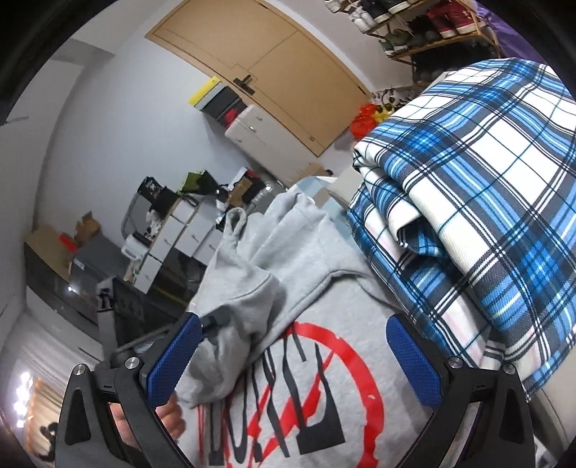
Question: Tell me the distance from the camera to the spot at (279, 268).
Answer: about 36.1 cm

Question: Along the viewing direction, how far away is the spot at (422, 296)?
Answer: about 12.8 cm

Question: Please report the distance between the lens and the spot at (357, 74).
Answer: about 151.4 cm

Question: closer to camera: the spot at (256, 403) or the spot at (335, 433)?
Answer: the spot at (335, 433)

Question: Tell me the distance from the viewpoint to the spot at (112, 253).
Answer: about 160.4 cm

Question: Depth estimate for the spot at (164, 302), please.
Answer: about 173.5 cm

